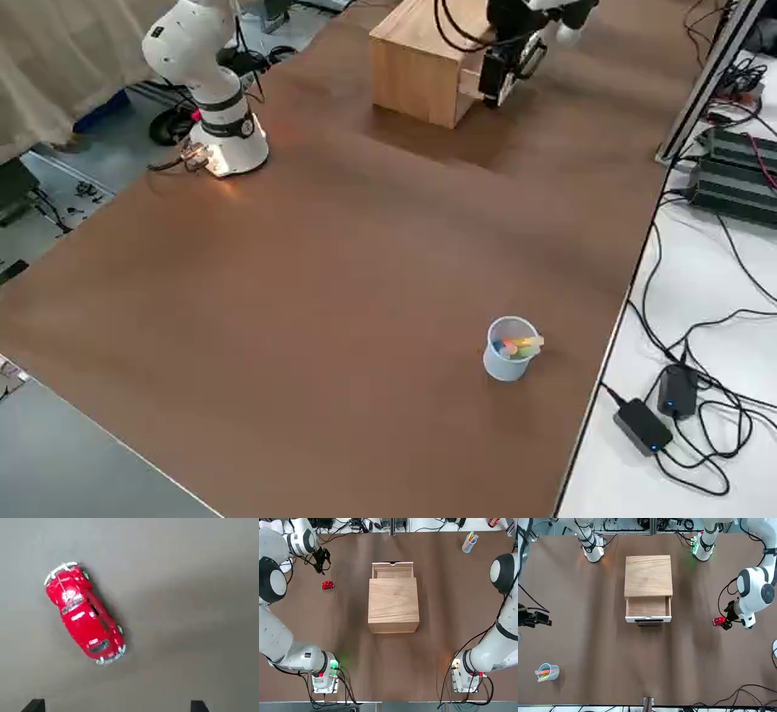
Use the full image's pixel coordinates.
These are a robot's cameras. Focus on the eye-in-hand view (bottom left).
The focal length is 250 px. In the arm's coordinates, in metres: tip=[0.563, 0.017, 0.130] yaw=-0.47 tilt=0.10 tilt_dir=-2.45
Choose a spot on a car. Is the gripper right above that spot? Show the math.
Car: at (84, 615)
Spot straight below the gripper: (131, 644)
Gap right in the picture: about -0.045 m
Gap up in the picture: about 0.039 m
Picture right, in the arm's axes = (cos(yaw), sin(yaw)) = (cos(-0.47), sin(-0.47)) = (0.892, -0.453)
Picture up, in the arm's axes = (-sin(yaw), cos(yaw)) = (0.453, 0.892)
Move = gap right * picture right + gap up * picture up = -0.045 * (0.892, -0.453) + 0.039 * (0.453, 0.892) = (-0.022, 0.055) m
New position = tip + move = (0.563, 0.017) + (-0.022, 0.055) = (0.541, 0.072) m
Distance to move = sqrt((-0.022)^2 + 0.055^2) = 0.059 m
Lined up (within 0.02 m)? 0.059 >= 0.02, so no
